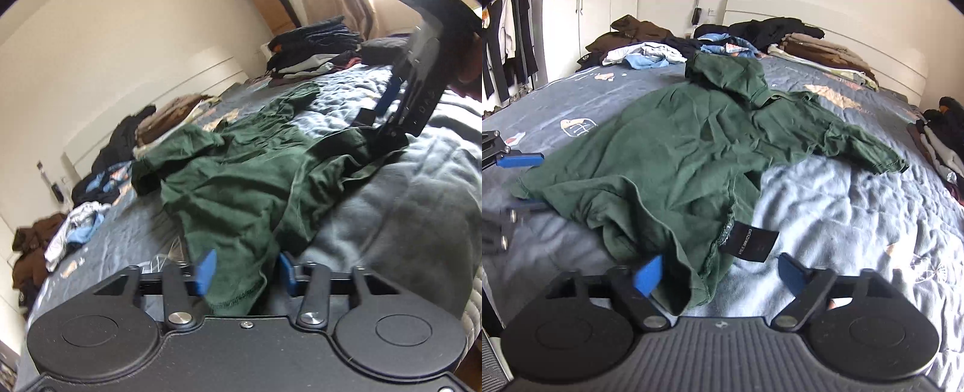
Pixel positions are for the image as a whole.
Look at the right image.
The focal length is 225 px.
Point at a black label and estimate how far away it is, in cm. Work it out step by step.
Location: (748, 243)
Edges: (744, 260), (752, 226)
Size in pixels = √((752 − 744)² + (260 − 226)²) = 35 px
Real size ≈ 2.5 cm
Depth = focal length × real size / size in pixels = 225 × 2.5 / 35 = 16.1 cm
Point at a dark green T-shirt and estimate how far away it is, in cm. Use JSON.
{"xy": [675, 157], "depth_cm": 21.9}
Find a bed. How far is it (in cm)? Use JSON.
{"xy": [858, 217], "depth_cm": 24.1}
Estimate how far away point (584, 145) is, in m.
0.216
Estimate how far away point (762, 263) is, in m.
0.184
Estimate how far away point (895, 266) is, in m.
0.193
